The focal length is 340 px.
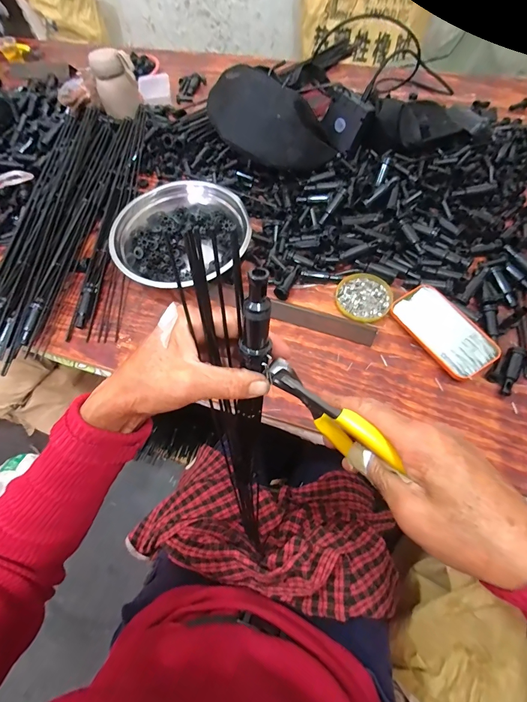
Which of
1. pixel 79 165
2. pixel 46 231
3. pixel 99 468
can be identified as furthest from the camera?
pixel 79 165

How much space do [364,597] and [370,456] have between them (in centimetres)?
36.1

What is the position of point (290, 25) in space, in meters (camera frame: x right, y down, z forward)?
(0.120, -1.459, 1.512)

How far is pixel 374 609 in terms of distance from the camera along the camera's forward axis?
0.469 meters

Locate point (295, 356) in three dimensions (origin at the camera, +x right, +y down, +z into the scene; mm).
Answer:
(47, 7, 492)

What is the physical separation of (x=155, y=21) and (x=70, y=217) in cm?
171.9

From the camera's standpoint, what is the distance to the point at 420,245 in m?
0.544

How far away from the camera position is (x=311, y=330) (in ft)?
1.668

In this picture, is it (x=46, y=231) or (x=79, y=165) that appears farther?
(x=79, y=165)

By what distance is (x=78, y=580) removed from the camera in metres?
1.019

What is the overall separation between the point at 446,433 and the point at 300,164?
56.1 cm

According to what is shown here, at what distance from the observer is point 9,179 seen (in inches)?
25.54

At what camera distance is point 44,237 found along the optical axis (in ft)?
1.927

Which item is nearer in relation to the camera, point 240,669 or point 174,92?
point 240,669

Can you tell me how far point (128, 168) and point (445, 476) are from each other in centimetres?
75.2

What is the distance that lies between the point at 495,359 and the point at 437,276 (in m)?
0.148

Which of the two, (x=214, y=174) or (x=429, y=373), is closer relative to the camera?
(x=429, y=373)

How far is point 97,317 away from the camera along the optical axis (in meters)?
0.546

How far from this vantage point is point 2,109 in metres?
0.796

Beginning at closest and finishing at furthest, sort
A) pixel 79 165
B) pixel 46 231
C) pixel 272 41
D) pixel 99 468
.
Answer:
pixel 99 468 < pixel 46 231 < pixel 79 165 < pixel 272 41

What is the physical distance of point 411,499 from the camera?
0.200m

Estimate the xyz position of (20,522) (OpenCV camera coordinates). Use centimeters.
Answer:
(-20.1, 14.2, 27.9)

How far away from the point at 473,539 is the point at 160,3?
2273 millimetres
